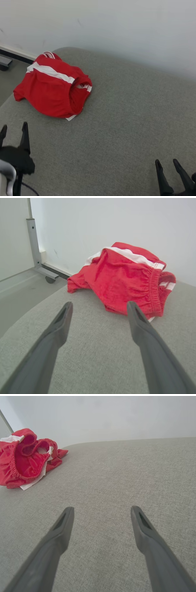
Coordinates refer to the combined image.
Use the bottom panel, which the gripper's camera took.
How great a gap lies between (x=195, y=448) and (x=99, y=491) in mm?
192

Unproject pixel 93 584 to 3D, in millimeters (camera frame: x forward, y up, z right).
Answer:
(136, -92, -4)

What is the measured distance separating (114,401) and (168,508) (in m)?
0.54

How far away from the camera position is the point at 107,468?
0.944 feet

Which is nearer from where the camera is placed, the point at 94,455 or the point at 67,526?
the point at 67,526

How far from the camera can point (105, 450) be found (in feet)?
1.24

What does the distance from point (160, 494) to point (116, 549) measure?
9.5cm

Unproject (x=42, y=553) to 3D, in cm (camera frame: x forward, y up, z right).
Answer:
(6.9, -2.9, -2.7)

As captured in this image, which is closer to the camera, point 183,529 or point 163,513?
point 183,529

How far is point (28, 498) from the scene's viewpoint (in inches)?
12.24

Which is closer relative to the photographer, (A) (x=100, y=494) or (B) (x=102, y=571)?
(B) (x=102, y=571)

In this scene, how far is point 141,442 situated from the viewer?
35.3cm

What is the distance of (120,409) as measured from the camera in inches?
22.20

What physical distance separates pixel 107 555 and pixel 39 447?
0.34 metres

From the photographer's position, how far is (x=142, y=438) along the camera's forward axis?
22.59 inches

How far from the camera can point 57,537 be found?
8.0 cm

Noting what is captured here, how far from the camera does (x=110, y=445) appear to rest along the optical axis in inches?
15.65

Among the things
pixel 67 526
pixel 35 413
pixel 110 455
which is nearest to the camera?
pixel 67 526

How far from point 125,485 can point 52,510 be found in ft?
0.43

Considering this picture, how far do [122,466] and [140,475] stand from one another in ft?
0.17

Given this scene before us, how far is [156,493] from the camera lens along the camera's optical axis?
0.624 feet

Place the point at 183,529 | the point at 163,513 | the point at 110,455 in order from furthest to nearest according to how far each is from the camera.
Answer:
the point at 110,455 > the point at 163,513 > the point at 183,529

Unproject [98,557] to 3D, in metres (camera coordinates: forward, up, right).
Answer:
(0.154, -0.071, 0.000)
